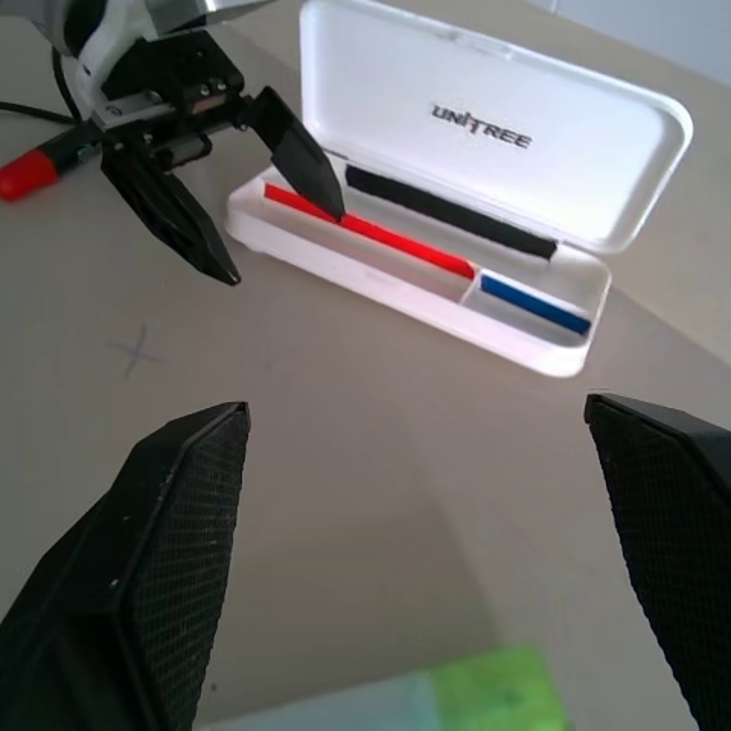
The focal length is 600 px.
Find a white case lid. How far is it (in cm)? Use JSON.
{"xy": [588, 178], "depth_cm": 25.9}
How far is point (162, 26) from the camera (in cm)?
22.9
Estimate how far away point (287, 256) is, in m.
0.253
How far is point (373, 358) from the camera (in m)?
0.225
